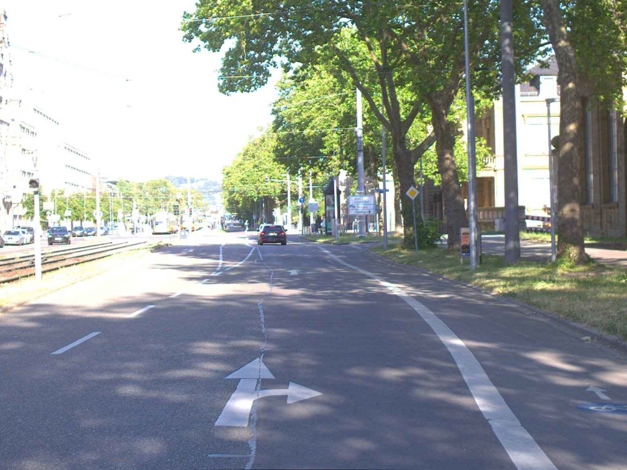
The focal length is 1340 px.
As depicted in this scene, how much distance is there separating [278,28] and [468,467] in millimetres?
38083

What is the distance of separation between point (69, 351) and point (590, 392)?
675 cm

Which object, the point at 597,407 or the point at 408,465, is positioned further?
the point at 597,407

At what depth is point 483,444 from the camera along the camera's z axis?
10.0 metres

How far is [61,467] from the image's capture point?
8.75 m

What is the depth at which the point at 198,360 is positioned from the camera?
51.5ft

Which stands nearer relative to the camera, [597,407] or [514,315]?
[597,407]

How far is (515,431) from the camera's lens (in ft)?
34.8

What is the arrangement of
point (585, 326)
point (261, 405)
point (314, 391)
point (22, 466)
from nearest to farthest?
point (22, 466), point (261, 405), point (314, 391), point (585, 326)

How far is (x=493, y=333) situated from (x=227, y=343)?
431 centimetres

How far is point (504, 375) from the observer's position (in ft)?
47.5

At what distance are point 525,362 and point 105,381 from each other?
16.8 feet

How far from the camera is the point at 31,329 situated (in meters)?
20.1

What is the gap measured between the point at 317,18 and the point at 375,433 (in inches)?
1500

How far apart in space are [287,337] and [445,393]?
245 inches

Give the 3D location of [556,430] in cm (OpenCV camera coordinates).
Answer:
(194, 155, 1076)

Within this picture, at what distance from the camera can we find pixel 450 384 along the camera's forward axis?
13.6 metres

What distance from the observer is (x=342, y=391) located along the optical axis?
12963 mm

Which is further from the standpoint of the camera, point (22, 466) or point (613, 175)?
point (613, 175)

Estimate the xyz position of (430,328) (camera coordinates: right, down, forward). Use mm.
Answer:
(1807, 1428, 20751)

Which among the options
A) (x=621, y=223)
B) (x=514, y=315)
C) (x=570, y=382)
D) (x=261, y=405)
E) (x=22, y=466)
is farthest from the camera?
(x=621, y=223)

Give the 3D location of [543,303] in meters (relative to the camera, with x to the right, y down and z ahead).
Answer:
(4.25, 1.26, 24.85)

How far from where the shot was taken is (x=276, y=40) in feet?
166
